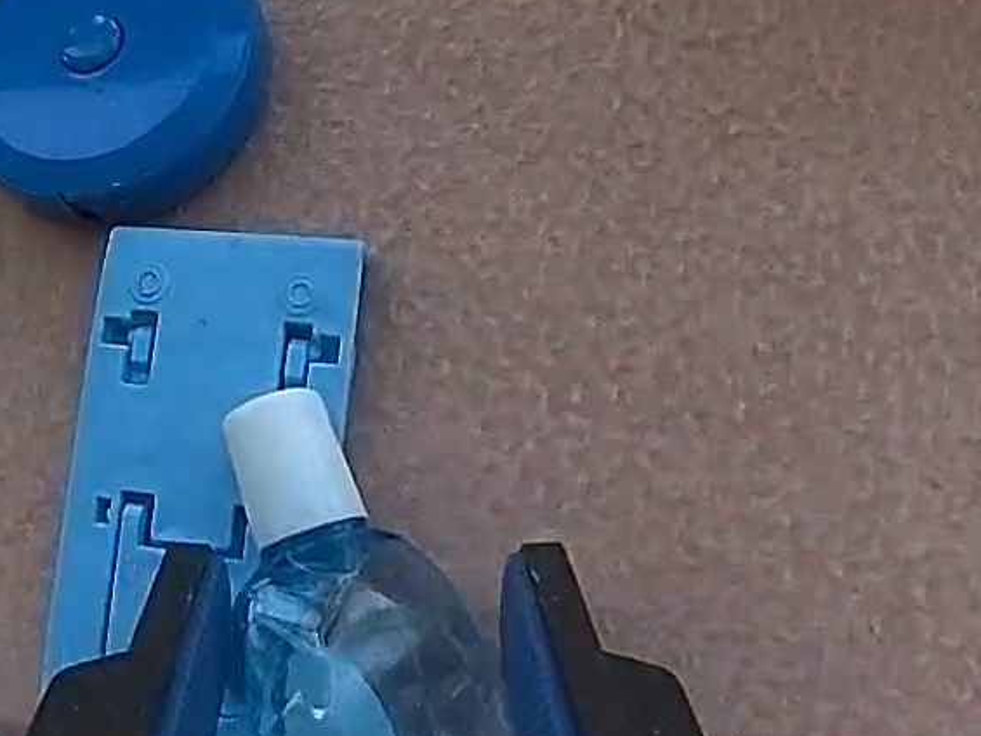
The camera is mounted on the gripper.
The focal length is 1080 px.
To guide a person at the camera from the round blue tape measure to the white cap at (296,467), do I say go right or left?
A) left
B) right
B)
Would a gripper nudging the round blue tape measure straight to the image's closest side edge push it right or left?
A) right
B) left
B)
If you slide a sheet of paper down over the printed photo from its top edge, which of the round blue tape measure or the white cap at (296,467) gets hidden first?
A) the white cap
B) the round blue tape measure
B)
